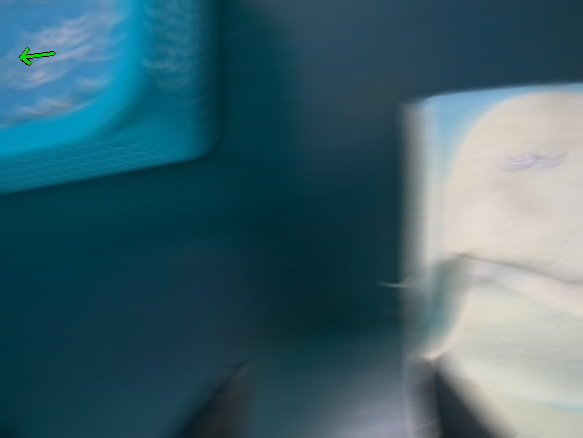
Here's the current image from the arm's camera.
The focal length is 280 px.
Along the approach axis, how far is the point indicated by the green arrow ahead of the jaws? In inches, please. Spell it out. Seven inches
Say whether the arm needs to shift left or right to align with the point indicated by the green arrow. Left
